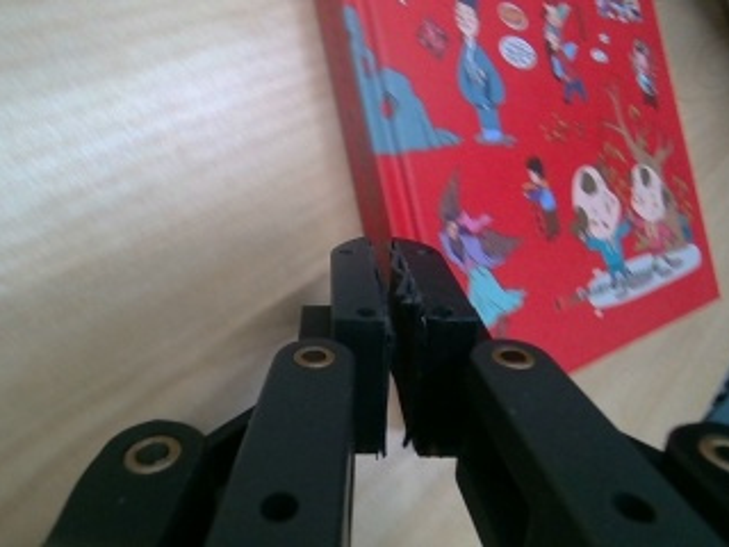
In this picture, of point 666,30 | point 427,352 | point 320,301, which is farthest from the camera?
point 666,30

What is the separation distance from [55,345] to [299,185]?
0.203 ft

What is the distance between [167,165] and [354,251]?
44mm

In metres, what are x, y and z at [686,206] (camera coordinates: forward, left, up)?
(0.203, -0.127, 0.027)

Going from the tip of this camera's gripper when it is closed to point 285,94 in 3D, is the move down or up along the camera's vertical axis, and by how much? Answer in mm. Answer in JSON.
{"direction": "up", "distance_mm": 46}

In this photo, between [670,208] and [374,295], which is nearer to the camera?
[374,295]

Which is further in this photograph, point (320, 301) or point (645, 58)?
point (645, 58)

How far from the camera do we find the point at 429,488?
0.130 metres

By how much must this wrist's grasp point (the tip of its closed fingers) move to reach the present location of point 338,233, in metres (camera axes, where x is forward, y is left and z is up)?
(0.008, 0.009, 0.012)

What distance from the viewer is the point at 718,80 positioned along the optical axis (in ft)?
0.949

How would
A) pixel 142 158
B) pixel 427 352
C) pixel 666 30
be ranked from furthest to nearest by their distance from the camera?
pixel 666 30
pixel 142 158
pixel 427 352

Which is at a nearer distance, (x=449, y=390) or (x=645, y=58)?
(x=449, y=390)

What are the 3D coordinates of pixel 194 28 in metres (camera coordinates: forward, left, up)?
(0.108, 0.038, 0.055)

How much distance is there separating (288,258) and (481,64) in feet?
0.251

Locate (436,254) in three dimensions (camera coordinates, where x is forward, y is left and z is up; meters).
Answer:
(0.093, -0.013, 0.004)

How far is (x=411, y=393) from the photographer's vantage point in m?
0.077

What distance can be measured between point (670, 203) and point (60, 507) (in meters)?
0.215

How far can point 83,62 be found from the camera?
9.3 cm

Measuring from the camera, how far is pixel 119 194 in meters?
0.094

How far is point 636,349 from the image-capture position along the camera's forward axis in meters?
0.199

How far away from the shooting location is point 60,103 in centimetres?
8.9

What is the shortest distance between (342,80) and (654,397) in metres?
0.174

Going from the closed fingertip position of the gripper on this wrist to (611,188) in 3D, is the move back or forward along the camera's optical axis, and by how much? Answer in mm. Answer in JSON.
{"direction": "forward", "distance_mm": 57}

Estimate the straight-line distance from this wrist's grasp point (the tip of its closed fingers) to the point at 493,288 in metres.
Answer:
0.034

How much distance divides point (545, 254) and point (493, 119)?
0.041 m

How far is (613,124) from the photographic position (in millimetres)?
170

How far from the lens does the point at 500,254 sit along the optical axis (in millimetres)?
132
